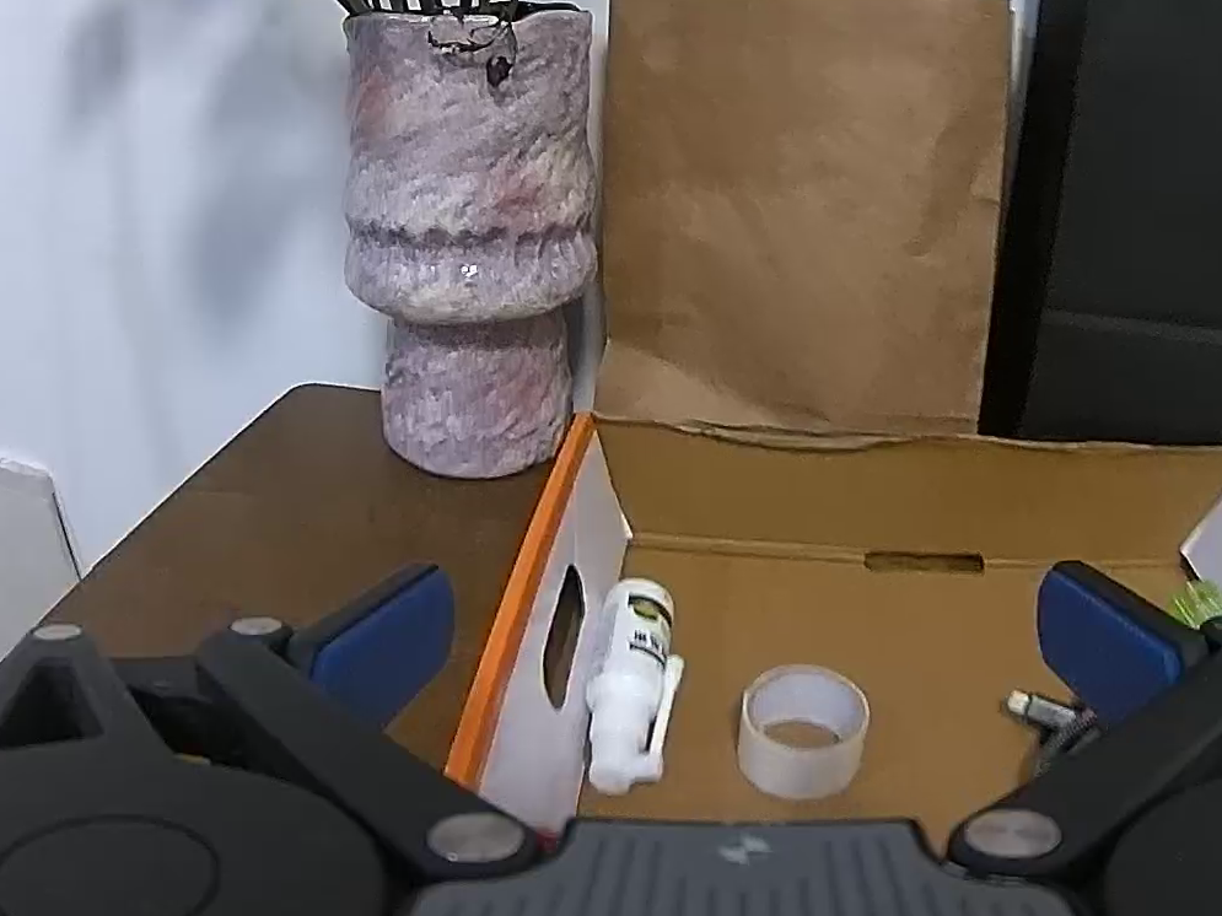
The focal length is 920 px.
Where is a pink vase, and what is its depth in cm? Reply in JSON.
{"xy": [469, 203], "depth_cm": 40.1}
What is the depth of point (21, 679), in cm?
6.8
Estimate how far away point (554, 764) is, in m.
0.267
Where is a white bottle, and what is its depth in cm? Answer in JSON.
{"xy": [633, 691], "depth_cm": 30.2}
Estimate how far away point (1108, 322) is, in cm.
40.4
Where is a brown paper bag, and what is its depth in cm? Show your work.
Pixel: (803, 136)
Opposite edges: (604, 110), (1004, 130)
Apparent size = sqrt((1004 - 604)**2 + (130 - 110)**2) = 400 px
True size ~ 20.5 cm
Depth = focal length * true size / apparent size = 920 * 20.5 / 400 = 47.1 cm
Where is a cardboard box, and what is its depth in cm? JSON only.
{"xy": [892, 564], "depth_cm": 42.8}
